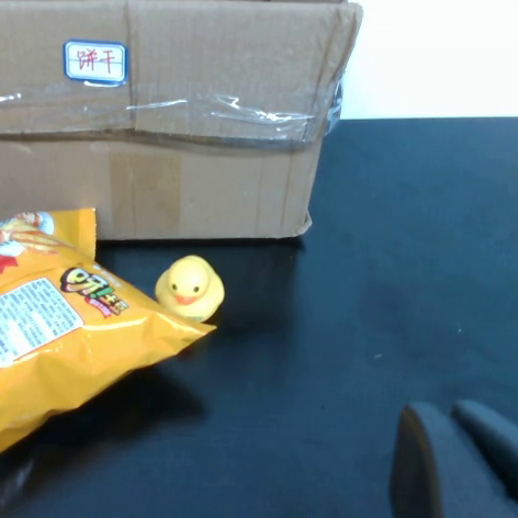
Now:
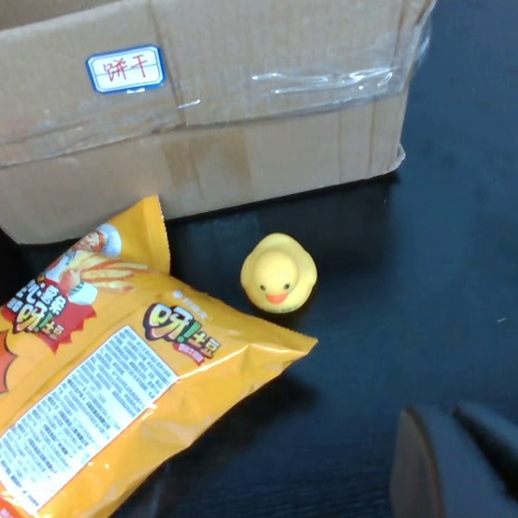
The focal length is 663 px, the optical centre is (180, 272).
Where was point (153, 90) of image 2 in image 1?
[113, 87]
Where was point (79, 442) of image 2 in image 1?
out of view
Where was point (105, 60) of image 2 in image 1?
[80, 48]
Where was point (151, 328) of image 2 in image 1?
[68, 284]
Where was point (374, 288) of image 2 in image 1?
[272, 318]
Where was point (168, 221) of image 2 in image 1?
[99, 240]
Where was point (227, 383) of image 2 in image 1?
[128, 343]
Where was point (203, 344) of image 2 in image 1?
[113, 303]
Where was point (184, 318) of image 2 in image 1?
[100, 282]
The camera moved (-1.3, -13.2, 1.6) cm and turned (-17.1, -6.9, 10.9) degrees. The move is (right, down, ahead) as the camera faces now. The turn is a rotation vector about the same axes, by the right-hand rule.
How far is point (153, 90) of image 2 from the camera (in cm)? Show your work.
Match in image 1: (113, 87)
Lens distortion: small
Corrected for the turn = (113, 87) rotated by (17.1, 6.9, -10.9) degrees = (131, -138)
Shift in y = -138 - 90 = -228 px
Pixels from centre = -138 - 272 = -410 px
Depth = (focal length * move down - pixels from centre * move ahead) / shift = (663 * (-13.2) - (-410) * 1.6) / (-228) = (-8751.6 - (-656)) / (-228) = -8095.6 / (-228) = 35.5 cm
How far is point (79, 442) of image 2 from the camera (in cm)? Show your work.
Match in image 1: out of view, so can't triangulate
Depth ~ 34.2 cm
